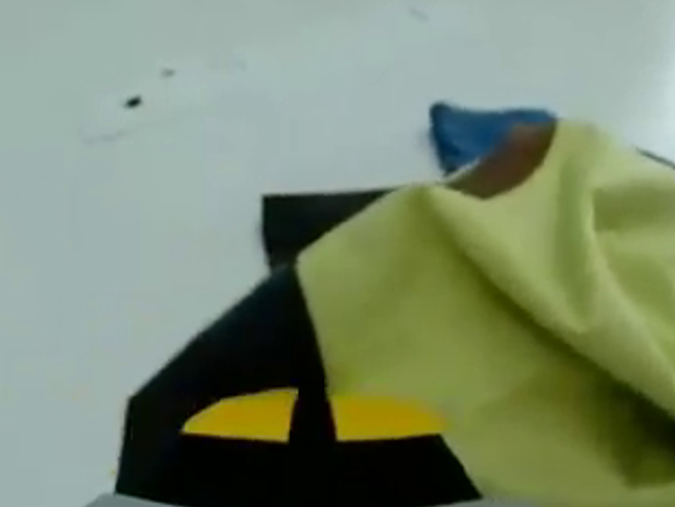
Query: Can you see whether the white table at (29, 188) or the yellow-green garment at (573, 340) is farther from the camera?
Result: The white table
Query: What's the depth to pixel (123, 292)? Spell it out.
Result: Fifteen centimetres
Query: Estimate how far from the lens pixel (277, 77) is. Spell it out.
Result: Twenty-five centimetres
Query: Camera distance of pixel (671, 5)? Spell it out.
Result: Fifty-five centimetres
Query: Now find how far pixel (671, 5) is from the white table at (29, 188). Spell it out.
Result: Eighty-nine centimetres
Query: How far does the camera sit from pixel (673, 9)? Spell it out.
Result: Fifty-three centimetres
